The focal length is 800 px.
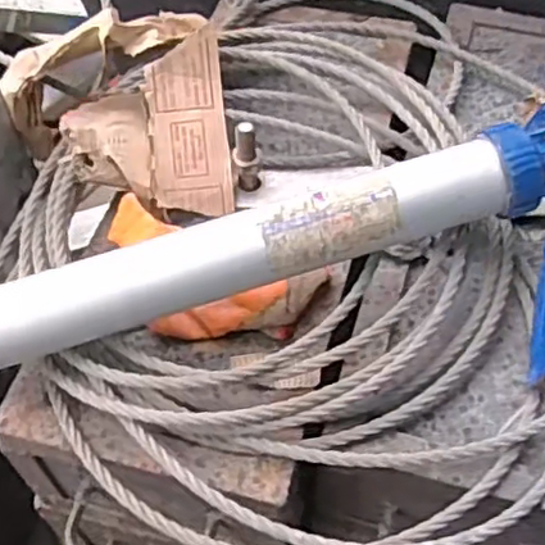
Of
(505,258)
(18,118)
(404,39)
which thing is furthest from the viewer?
(404,39)

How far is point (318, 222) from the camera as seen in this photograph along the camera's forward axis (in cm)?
52.2

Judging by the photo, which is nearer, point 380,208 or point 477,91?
point 380,208

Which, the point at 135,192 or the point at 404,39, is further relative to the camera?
the point at 404,39

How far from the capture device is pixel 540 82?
2.433ft

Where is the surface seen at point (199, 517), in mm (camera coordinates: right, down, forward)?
(-52, 176, 583)

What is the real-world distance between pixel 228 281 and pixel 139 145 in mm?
184

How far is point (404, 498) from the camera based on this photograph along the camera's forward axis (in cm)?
57.2

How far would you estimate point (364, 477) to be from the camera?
1.939ft

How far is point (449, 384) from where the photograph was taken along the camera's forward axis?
0.552 m

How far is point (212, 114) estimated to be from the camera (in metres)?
0.664

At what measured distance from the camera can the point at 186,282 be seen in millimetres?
531

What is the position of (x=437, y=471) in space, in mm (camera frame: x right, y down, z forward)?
(108, 129, 522)

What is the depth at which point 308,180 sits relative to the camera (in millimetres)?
682

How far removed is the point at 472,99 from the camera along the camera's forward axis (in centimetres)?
74.0

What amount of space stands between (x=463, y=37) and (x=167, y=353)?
1.462 ft

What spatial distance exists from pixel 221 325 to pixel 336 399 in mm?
113

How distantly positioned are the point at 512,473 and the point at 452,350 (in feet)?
0.298

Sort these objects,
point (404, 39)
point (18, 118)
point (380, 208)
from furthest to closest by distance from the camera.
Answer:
point (404, 39), point (18, 118), point (380, 208)

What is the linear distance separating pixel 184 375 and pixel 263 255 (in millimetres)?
94

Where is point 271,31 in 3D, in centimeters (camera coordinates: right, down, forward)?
(-0.1, -21.4, 70.8)

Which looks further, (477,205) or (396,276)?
(396,276)
